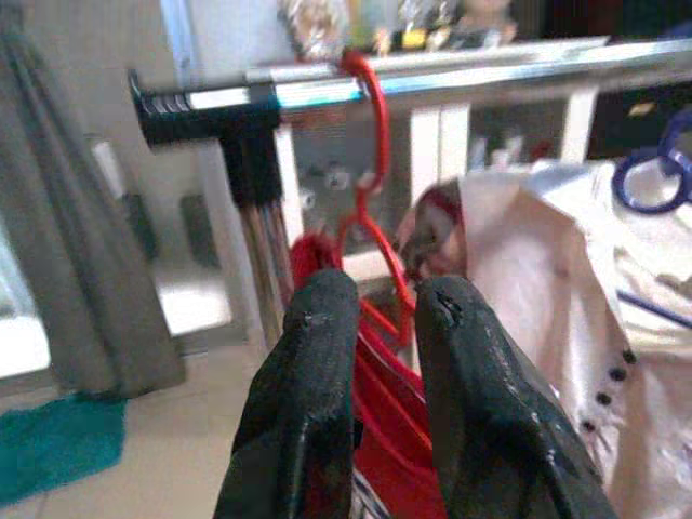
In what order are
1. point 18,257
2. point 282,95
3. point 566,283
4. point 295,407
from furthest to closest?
point 18,257 > point 566,283 > point 282,95 > point 295,407

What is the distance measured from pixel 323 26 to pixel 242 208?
0.847 meters

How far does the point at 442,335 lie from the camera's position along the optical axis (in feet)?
0.243

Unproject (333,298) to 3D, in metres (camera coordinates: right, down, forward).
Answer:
(-0.003, 0.007, 0.083)

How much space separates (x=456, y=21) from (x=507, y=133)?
27.8 cm

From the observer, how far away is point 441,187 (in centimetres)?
39.2

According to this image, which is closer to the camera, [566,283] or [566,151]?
[566,283]

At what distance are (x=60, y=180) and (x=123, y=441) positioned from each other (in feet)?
2.106

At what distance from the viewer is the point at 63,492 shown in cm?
96.3

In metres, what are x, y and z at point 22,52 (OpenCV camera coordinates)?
(-0.659, -0.416, 0.876)

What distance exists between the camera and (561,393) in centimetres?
33.5

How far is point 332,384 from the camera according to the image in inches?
2.51

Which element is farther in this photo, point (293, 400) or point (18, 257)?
point (18, 257)

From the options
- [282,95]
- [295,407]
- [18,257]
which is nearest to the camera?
[295,407]

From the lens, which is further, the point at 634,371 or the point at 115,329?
the point at 115,329

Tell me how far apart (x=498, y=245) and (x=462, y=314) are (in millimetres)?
309

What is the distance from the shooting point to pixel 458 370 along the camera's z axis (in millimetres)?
66

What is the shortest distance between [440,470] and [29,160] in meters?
1.099

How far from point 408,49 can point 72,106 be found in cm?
74.1

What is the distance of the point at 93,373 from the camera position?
1.046 m

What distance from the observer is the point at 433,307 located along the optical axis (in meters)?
0.081

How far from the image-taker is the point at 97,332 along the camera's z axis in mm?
1043

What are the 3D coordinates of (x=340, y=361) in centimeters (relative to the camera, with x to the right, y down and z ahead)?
(-0.2, 1.6, 6.8)
